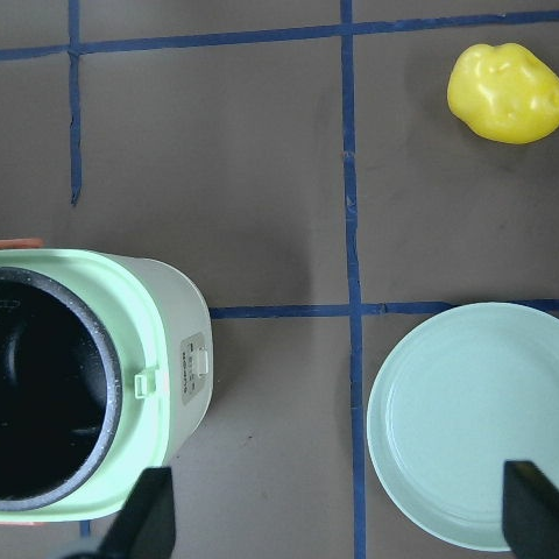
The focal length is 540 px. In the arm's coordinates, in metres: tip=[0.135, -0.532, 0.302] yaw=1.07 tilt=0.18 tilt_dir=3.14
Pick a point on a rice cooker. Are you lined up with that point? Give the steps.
Rice cooker: pixel (183, 338)
Going straight down, the gripper lands at: (342, 363)
Gap right in the image ≈ -0.103 m
Gap up in the image ≈ 0.030 m
Image right, in the arm's axes = (cos(yaw), sin(yaw)) = (cos(1.07), sin(1.07)) = (0.480, 0.877)
Image up, in the arm's axes = (-sin(yaw), cos(yaw)) = (-0.877, 0.480)
Move = gap right * image right + gap up * image up = -0.103 * (0.480, 0.877) + 0.030 * (-0.877, 0.480) = (-0.076, -0.076) m
New position = tip + move = (0.135, -0.532) + (-0.076, -0.076) = (0.059, -0.608) m
Length of the move = sqrt((-0.076)^2 + (-0.076)^2) = 0.107 m
Lined up (within 0.02 m)? 0.107 >= 0.02, so no
